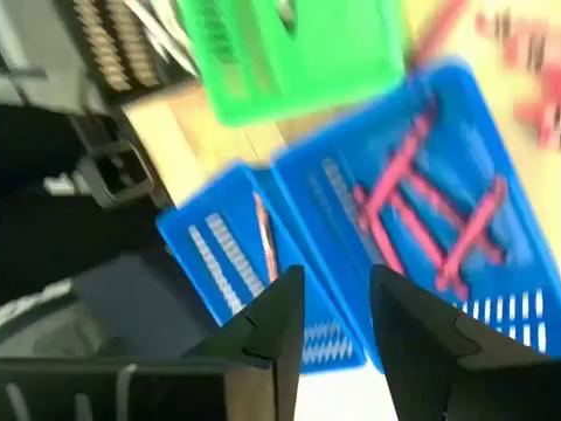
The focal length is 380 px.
Input: How far back from the lens is pixel (144, 35)? Reply in plain English.
Output: From the lens, pixel (144, 35) is about 29.7 centimeters away.
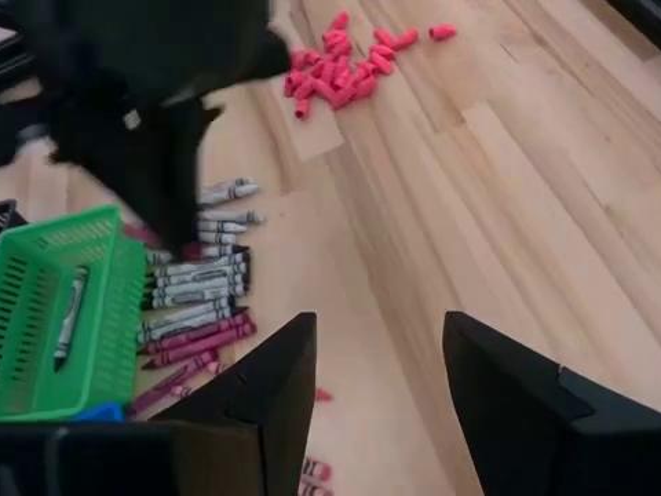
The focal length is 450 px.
Input: How far back from the lens is pixel (0, 25)? Reply in plain English.
Output: From the lens, pixel (0, 25) is about 51.3 centimeters away.
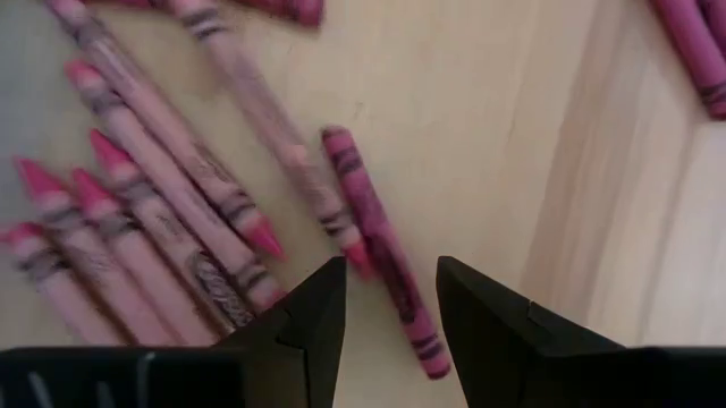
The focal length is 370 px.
Input: How far back from the lens is pixel (633, 201)? Reply in plain English.
Output: From the lens, pixel (633, 201) is about 13.3 centimeters away.
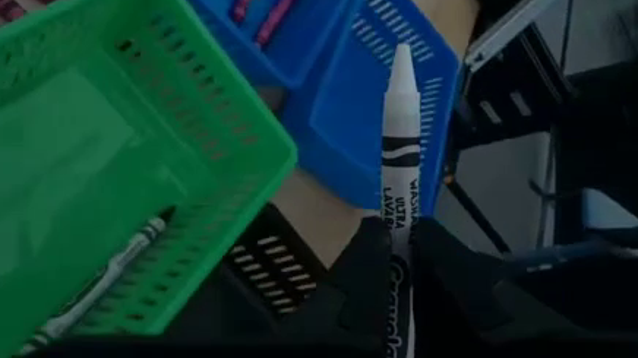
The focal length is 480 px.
Input: How far back from the lens is pixel (619, 27)? Reply in plain English.
Output: From the lens, pixel (619, 27) is about 410.6 centimeters away.
